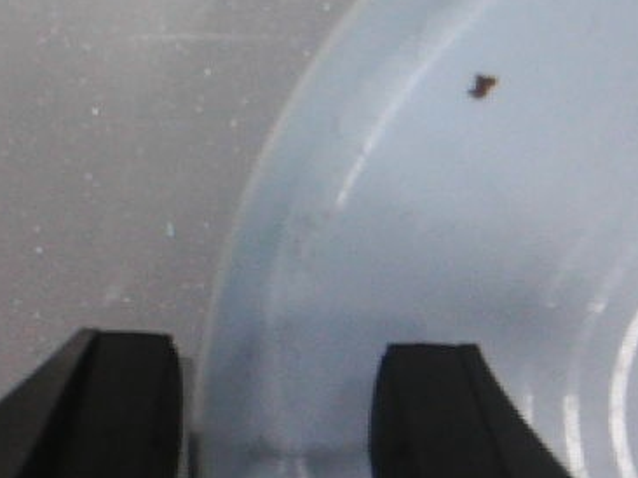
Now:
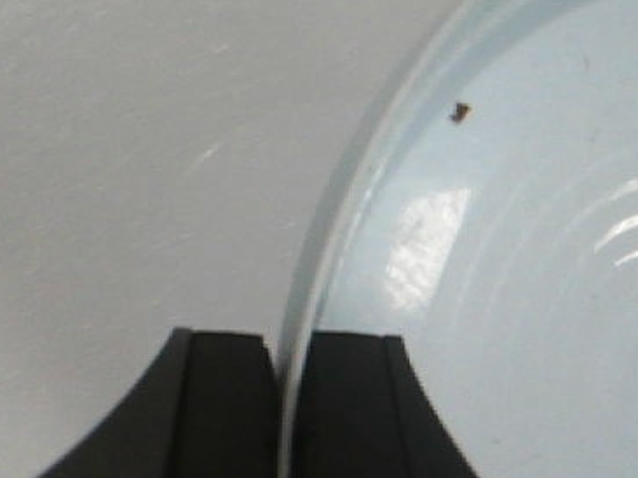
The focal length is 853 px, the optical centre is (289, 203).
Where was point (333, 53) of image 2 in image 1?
out of view
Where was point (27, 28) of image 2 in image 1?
out of view
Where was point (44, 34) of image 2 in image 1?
out of view
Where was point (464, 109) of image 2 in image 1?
moved
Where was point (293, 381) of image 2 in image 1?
on the gripper
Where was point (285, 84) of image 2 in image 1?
out of view
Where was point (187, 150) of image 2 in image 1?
out of view
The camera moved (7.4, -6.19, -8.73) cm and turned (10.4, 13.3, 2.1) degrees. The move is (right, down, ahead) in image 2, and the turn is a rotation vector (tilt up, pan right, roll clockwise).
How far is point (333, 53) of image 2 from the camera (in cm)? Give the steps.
In image 1: out of view, so can't triangulate
Depth: about 24.7 cm
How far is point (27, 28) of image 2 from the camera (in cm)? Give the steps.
In image 1: out of view, so can't triangulate
Depth: about 22.5 cm
